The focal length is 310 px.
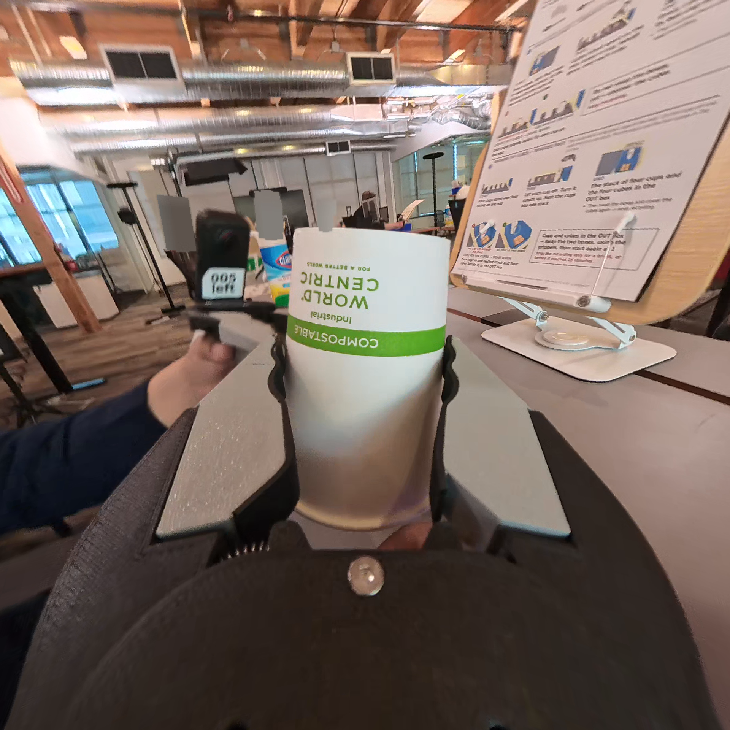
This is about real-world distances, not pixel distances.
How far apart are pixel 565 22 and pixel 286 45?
5.605 meters

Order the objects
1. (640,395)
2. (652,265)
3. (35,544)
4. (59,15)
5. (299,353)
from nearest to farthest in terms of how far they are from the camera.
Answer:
(299,353) → (652,265) → (640,395) → (35,544) → (59,15)

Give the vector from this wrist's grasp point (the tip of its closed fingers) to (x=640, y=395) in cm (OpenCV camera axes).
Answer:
(31.5, 4.9, 19.7)

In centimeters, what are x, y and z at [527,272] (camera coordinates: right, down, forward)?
(21.5, -12.2, 40.4)

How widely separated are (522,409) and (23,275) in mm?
3186

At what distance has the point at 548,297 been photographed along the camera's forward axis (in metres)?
0.359

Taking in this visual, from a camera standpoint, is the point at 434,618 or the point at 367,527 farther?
the point at 367,527

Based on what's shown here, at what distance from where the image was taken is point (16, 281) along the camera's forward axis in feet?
6.603

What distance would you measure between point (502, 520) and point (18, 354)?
3.630 ft

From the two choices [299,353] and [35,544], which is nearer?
[299,353]

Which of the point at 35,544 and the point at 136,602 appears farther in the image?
the point at 35,544

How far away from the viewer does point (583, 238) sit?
34.7 cm

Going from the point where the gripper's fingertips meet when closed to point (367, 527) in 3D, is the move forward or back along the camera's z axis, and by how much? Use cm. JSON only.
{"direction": "back", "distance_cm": 3.0}

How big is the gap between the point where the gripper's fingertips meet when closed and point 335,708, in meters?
0.128

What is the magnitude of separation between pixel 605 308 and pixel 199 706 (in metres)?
0.407

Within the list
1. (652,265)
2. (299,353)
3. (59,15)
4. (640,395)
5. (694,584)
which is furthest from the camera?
(59,15)

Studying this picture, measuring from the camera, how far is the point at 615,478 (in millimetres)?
256

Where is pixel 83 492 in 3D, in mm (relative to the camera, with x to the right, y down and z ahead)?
(-309, 140, 336)

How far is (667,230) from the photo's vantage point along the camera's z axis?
0.282m

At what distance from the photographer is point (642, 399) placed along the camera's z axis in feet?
1.126

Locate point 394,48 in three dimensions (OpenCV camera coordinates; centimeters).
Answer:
(41.8, -444.0, 429.2)

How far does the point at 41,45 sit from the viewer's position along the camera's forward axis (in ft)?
10.872

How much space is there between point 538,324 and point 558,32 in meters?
0.396

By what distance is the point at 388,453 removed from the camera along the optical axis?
0.385 ft

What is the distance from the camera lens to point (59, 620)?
4.8 cm

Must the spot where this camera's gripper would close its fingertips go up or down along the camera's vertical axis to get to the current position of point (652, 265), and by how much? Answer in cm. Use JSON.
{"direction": "up", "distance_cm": 7.9}

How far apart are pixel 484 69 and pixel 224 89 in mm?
3908
